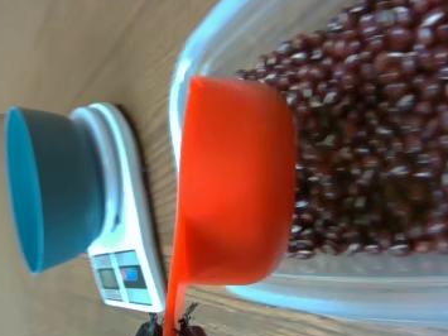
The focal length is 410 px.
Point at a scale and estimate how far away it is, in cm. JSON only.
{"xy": [125, 258], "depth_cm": 41.0}
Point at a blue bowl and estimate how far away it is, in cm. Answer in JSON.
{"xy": [52, 166], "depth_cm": 34.3}
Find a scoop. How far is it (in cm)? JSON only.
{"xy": [240, 148], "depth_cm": 9.9}
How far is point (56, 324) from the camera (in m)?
0.82
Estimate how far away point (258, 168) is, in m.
0.10
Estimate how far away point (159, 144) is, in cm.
36.8
